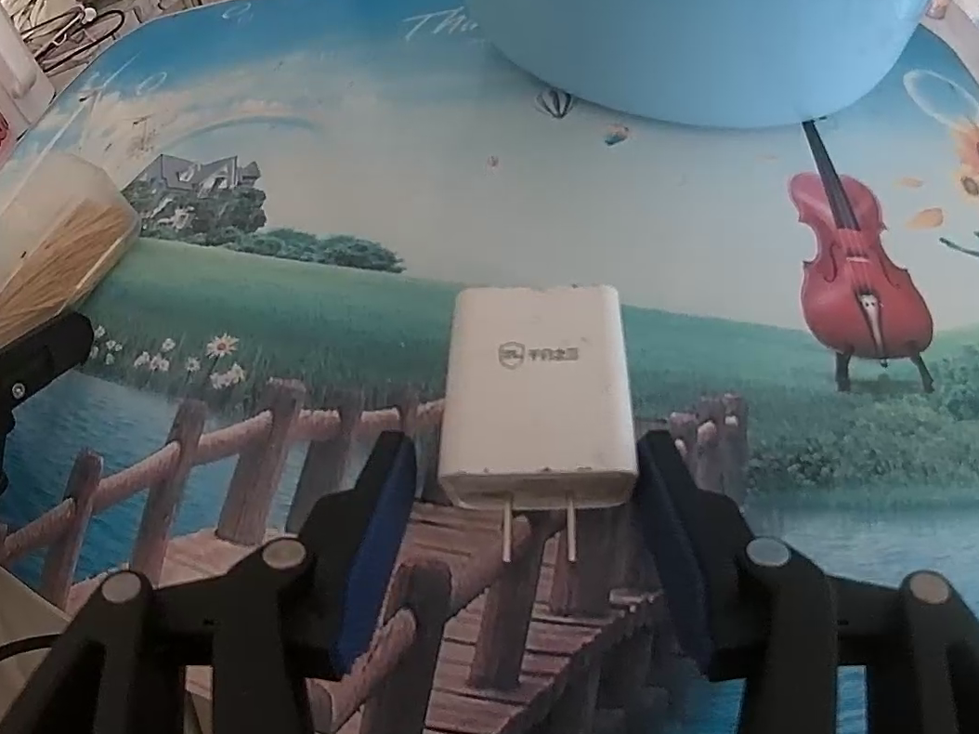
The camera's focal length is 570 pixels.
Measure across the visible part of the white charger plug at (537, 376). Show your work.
Real size ≈ 4.6 cm
Opposite edges: (537, 290), (537, 509)
Size in the image = 509 - 290 = 219 px
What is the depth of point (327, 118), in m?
0.210
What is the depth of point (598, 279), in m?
0.155
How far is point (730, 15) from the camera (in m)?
0.130
